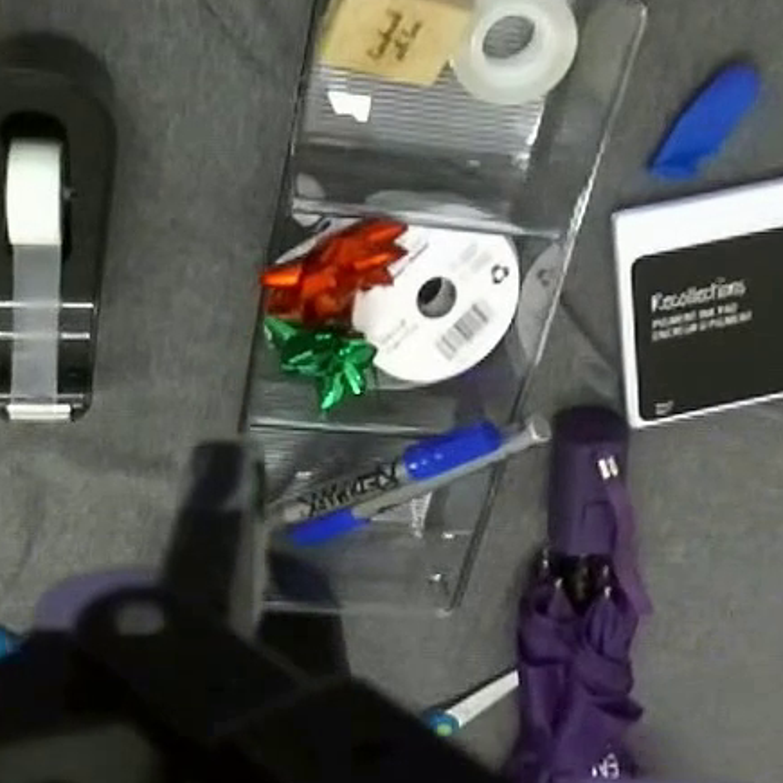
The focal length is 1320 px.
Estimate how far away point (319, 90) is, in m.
0.567
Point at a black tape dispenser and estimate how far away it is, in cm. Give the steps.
Location: (92, 202)
Opposite edges: (32, 33), (32, 422)
Size in the image = 422 - 33 = 389 px
Physical size ≈ 16.5 cm
Distance = focal length · physical size / size in the image = 1320 · 16.5 / 389 = 56.0 cm
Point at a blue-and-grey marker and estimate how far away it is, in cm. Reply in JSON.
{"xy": [398, 479], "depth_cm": 65.5}
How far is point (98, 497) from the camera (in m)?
0.685
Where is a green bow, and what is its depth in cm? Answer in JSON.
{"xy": [323, 360], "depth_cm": 58.8}
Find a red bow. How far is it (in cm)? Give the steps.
Location: (337, 269)
Opposite edges: (273, 317), (406, 241)
Size in the image = √((406 - 273)² + (317 - 241)²) = 153 px
Physical size ≈ 6.6 cm
Distance = focal length · physical size / size in the image = 1320 · 6.6 / 153 = 56.9 cm
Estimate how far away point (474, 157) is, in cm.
58.9
